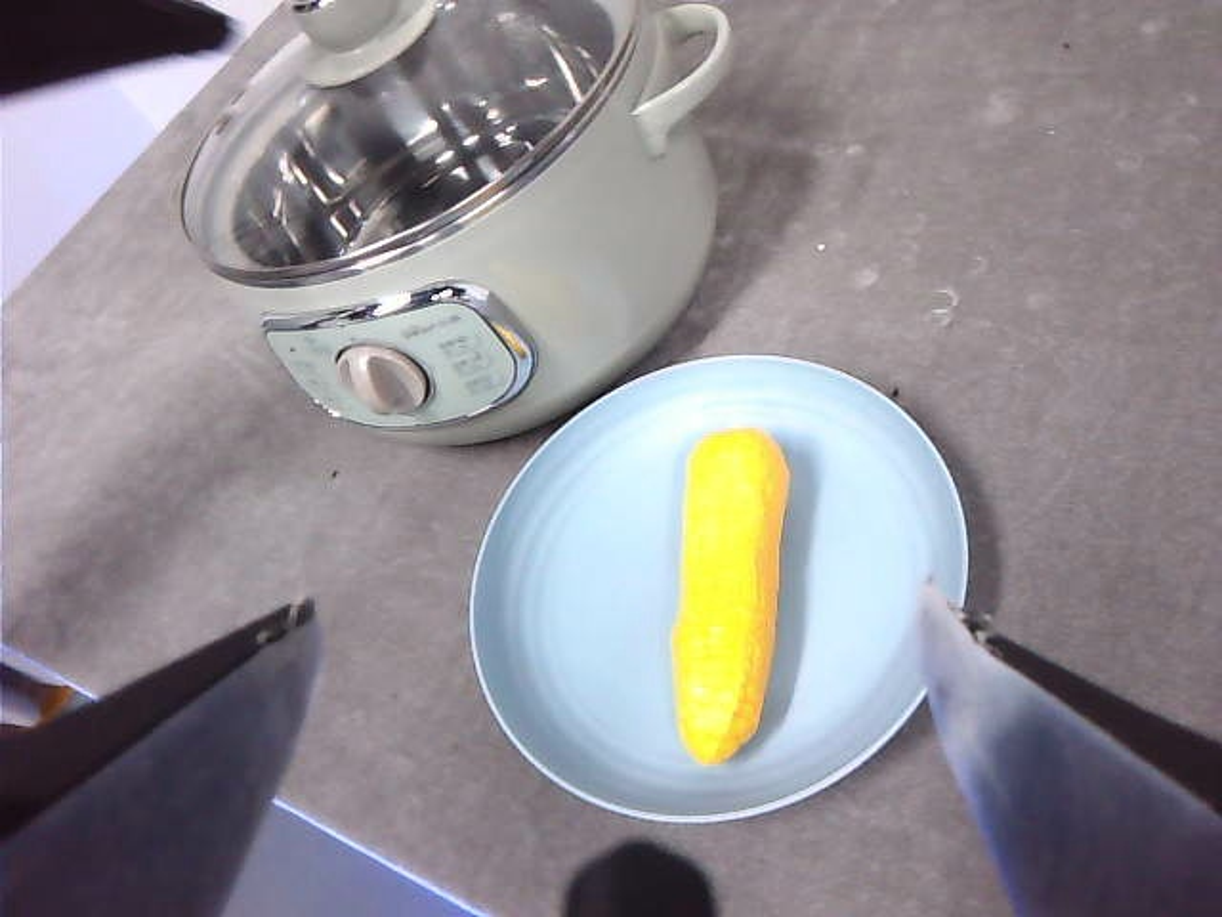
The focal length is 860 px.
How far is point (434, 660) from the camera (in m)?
0.385
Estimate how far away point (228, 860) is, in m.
0.052
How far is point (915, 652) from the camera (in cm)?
30.5
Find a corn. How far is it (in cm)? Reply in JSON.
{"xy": [722, 635], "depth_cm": 30.6}
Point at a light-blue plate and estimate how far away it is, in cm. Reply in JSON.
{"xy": [575, 591], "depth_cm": 37.3}
